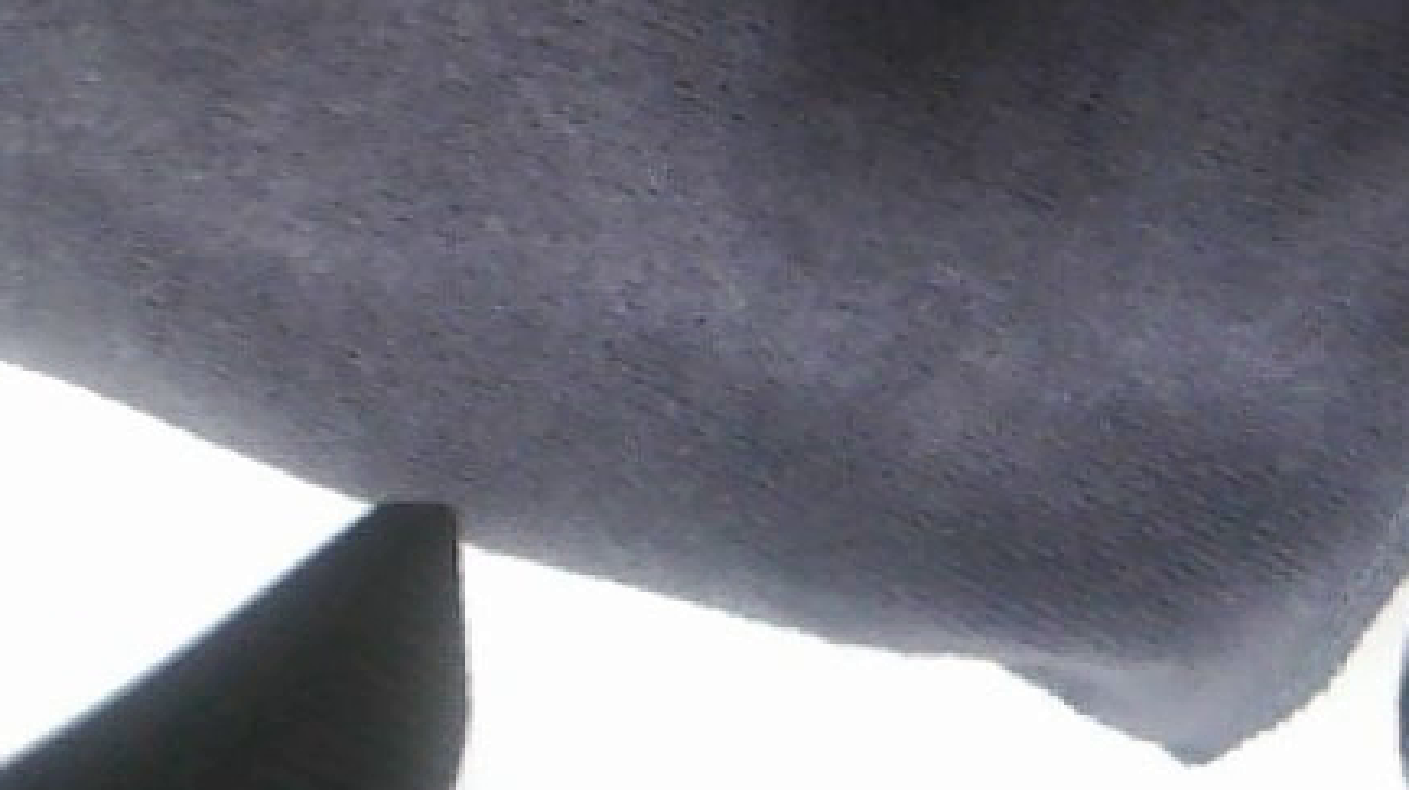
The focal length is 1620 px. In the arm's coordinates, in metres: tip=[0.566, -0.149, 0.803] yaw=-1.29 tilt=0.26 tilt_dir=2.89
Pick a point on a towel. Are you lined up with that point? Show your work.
Towel: pixel (873, 60)
Where the gripper would land: (1001, 204)
Error right in the picture ≈ -0.013 m
Error up in the picture ≈ 0.015 m
Picture right, in the arm's axes = (cos(yaw), sin(yaw)) = (cos(-1.29), sin(-1.29)) = (0.277, -0.961)
Picture up, in the arm's axes = (-sin(yaw), cos(yaw)) = (0.961, 0.277)
Move = error right × picture right + error up × picture up = -0.013 × (0.277, -0.961) + 0.015 × (0.961, 0.277) = (0.011, 0.017) m
Goal = tip + move = (0.566, -0.149) + (0.011, 0.017) = (0.577, -0.132) m
Distance to move = √(0.011² + 0.017²) = 0.02025 m
Lined up (within 0.02 m)? 0.02025 ≥ 0.02, so no
